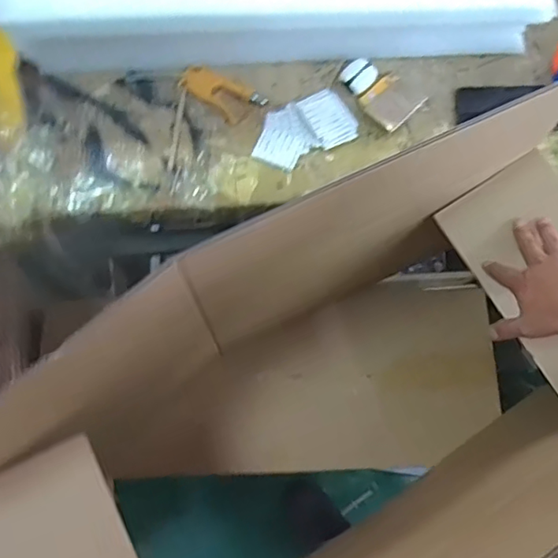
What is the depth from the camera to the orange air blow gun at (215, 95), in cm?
88.7
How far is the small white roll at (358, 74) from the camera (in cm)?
88.7
